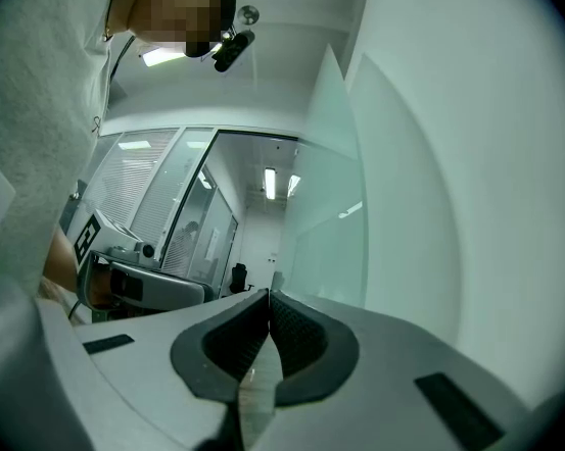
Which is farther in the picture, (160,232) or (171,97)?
(171,97)

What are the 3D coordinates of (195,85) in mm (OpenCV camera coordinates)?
(-1328, -2197, 1623)

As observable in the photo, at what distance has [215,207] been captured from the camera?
2823mm

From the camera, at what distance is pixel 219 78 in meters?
1.688

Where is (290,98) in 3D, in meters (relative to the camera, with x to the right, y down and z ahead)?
(0.130, -1.530, 1.517)

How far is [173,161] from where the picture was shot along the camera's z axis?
116.0 centimetres

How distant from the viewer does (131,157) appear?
1171 mm

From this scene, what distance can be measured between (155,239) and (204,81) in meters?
2.536

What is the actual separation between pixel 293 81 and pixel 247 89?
70.5 centimetres

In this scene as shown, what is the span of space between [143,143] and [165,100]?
977mm

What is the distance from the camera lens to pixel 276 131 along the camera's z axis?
1.306 meters

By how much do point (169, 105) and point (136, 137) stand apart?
2.164ft

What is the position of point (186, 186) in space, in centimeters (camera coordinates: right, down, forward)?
(-78.0, -31.3, 108.6)

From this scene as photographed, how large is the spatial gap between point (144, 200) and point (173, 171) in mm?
363

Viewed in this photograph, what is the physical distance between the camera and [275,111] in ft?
4.627

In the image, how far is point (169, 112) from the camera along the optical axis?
1392mm

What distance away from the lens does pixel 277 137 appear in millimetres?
1320

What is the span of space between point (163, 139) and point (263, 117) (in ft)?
3.720

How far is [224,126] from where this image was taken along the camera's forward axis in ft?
4.289
